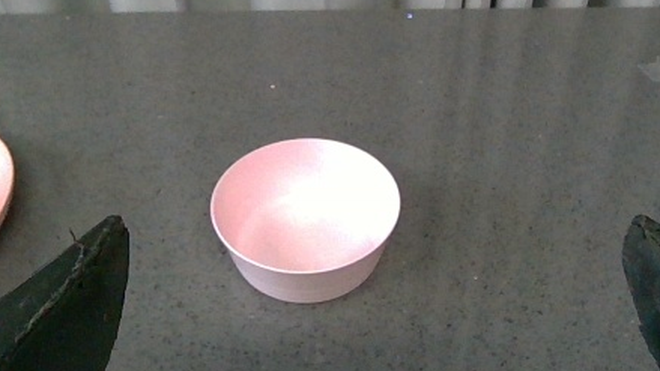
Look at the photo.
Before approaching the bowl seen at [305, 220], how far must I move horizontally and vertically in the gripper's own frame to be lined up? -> left 2.4 centimetres and down 22.1 centimetres
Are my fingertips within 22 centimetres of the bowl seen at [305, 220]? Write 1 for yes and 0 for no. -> 0
